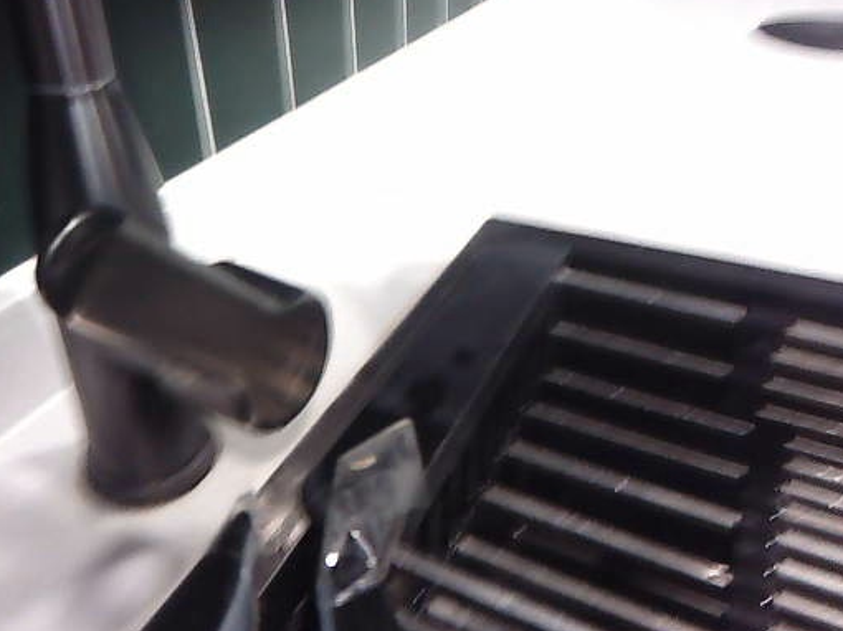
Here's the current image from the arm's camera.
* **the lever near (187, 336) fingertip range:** 7.8 centimetres
